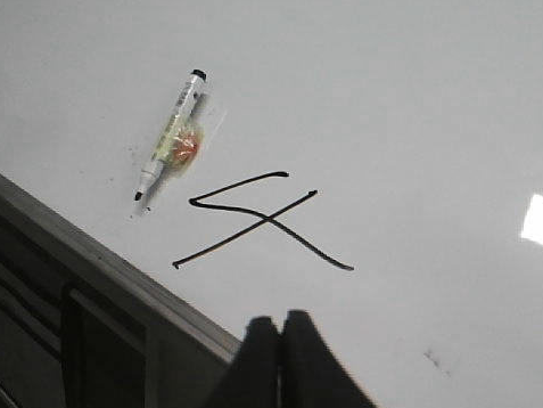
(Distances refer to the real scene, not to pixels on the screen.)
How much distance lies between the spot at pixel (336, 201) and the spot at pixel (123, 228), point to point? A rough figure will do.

0.19 meters.

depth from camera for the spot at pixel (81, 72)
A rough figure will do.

0.60 meters.

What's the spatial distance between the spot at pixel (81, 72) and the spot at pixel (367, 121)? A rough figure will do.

0.33 meters.

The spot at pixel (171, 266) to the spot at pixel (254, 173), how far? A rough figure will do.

0.10 meters.

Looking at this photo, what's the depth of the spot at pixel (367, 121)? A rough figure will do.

0.43 meters.

